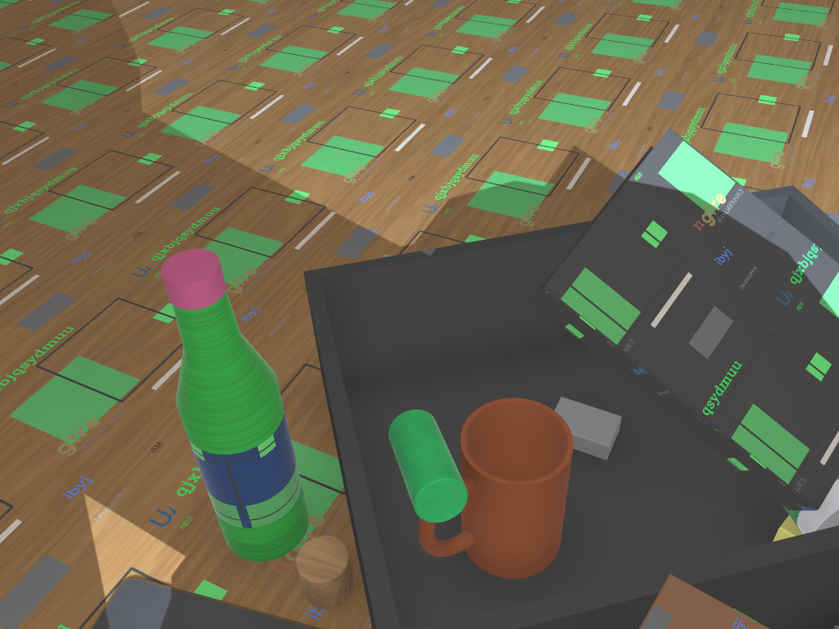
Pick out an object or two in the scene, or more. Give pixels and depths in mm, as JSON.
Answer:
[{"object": "cylinder", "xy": [427, 467], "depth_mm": 438}, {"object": "mug", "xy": [508, 510], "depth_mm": 465}]

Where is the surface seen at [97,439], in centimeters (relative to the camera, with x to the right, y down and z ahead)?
(-25.5, 9.9, 62.3)

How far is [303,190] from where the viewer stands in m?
0.89

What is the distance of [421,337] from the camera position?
25.00 inches

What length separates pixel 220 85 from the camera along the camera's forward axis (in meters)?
1.11

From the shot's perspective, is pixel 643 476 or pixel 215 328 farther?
pixel 643 476

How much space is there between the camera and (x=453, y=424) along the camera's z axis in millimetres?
615

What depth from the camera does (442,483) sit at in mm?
429

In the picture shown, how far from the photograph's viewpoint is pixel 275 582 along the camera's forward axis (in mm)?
523

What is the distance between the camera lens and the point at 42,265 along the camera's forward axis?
802 mm

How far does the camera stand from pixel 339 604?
1.661ft

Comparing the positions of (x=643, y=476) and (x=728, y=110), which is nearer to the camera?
(x=643, y=476)

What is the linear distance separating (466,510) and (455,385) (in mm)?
163

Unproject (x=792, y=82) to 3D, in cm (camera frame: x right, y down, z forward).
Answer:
(49.3, -30.7, 103.8)

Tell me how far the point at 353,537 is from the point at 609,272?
0.25m

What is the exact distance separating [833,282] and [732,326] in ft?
0.25

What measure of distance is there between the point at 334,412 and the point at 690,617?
24.3cm

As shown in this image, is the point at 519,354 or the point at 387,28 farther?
the point at 387,28
